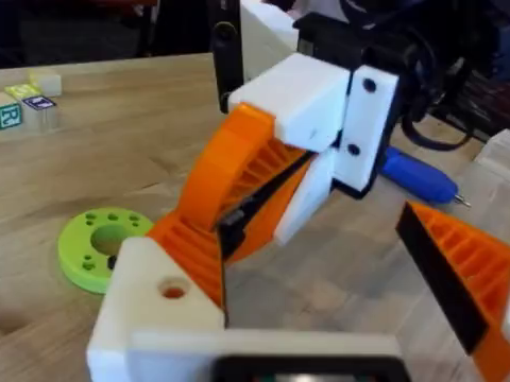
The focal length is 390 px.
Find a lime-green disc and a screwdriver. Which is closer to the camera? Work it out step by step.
Lime-green disc: at (94, 233), depth ≈ 35.1 cm
Screwdriver: at (414, 175), depth ≈ 57.1 cm
Compare the depths: 35.1 < 57.1
Answer: lime-green disc
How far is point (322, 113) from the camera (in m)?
0.19
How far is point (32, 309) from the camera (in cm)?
29.7
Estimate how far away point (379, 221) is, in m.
0.51
